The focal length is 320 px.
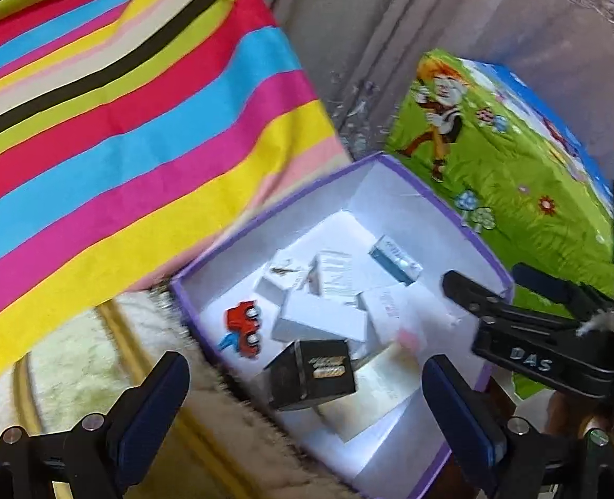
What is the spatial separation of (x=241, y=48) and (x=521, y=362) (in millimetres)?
355

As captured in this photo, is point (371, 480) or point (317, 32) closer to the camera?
point (371, 480)

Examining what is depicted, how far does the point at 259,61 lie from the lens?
285 mm

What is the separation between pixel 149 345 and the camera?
0.153 m

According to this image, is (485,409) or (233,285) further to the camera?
(233,285)

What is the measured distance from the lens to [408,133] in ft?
2.011

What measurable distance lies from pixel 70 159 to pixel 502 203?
2.167ft

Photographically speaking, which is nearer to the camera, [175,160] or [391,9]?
[175,160]

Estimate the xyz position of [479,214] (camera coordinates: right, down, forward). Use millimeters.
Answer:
(342, -73, 580)

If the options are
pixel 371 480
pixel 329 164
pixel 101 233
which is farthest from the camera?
pixel 329 164

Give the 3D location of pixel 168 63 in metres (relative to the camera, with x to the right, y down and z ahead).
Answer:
(-0.163, -0.223, 0.315)

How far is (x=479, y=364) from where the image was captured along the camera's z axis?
0.913ft

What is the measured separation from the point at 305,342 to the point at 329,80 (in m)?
1.022

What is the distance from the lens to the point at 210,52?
1.025 feet

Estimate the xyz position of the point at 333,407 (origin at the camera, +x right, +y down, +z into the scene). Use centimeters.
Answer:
(2.3, 13.4, 25.5)

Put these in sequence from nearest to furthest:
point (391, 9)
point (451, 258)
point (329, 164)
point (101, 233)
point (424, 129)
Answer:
point (101, 233), point (329, 164), point (451, 258), point (424, 129), point (391, 9)

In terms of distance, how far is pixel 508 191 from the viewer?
1.694ft

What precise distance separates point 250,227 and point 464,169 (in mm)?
489

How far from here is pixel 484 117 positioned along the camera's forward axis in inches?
19.24

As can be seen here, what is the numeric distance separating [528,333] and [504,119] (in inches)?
19.62

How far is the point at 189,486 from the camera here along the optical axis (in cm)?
9.2

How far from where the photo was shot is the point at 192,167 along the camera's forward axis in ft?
0.885

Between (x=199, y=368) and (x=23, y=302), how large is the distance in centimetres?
14.0
